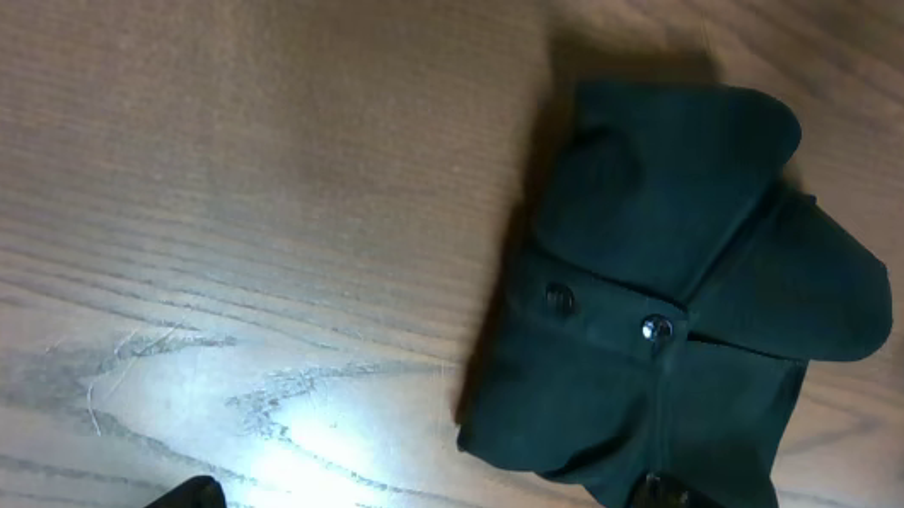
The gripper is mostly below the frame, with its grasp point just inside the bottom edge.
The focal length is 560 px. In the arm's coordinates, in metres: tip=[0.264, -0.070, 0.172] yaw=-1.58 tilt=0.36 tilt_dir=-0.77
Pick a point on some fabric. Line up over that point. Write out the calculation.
Fabric: pixel (676, 241)
Where the gripper would land: (334, 305)
Error right in the image ~ 0.136 m
Error up in the image ~ 0.035 m
Image right, in the arm's axes = (cos(yaw), sin(yaw)) = (cos(-1.58), sin(-1.58)) = (-0.009, -1.000)
Image up, in the arm's axes = (-sin(yaw), cos(yaw)) = (1.000, -0.009)
Move = error right * image right + error up * image up = 0.136 * (-0.009, -1.000) + 0.035 * (1.000, -0.009) = (0.034, -0.136) m
Goal = tip + move = (0.264, -0.070) + (0.034, -0.136) = (0.298, -0.206) m
Distance to move = sqrt(0.034**2 + (-0.136)**2) = 0.140 m
Lined up already (within 0.02 m)? 0.140 >= 0.02, so no
